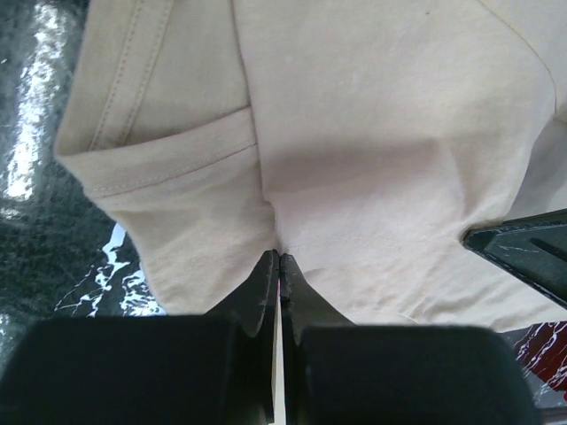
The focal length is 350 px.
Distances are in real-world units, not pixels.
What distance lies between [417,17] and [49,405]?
0.18 metres

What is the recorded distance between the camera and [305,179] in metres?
0.17

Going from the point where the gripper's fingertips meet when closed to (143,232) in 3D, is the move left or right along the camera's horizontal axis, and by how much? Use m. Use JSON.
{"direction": "left", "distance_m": 0.057}

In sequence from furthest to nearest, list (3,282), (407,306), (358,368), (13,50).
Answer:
(407,306) > (3,282) > (13,50) > (358,368)

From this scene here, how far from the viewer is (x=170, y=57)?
0.13 m

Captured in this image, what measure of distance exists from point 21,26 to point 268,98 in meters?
0.09

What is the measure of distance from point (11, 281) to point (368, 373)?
0.577 ft

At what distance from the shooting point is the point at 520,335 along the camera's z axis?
37.8 cm

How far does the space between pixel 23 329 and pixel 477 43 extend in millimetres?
265

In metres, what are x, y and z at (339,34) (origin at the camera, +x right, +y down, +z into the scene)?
(0.024, -0.078, 0.147)

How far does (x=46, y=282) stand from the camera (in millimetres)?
157

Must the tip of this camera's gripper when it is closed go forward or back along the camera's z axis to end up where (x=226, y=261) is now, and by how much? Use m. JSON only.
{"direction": "forward", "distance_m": 0.033}

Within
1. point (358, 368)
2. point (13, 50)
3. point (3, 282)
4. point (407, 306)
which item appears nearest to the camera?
point (358, 368)

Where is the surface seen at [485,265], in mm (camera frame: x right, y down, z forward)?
(163, 40, 278)

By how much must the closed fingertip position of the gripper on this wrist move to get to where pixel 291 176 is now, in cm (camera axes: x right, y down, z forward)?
(0.5, -3.9, 2.3)

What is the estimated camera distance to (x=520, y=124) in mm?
202

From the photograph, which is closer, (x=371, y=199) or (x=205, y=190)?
(x=205, y=190)

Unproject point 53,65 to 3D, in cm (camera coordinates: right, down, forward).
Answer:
(-8.1, -5.3, 12.0)

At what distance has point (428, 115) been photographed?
0.609 feet

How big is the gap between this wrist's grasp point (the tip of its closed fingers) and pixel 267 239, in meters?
0.04

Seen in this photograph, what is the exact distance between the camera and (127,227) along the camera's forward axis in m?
0.14

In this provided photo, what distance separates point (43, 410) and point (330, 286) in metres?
0.20

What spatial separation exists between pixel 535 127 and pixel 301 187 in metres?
0.15

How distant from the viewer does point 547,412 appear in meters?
0.56

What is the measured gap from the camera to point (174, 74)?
0.13m

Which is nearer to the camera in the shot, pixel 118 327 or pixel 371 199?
pixel 118 327

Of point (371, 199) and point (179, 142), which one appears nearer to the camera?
point (179, 142)
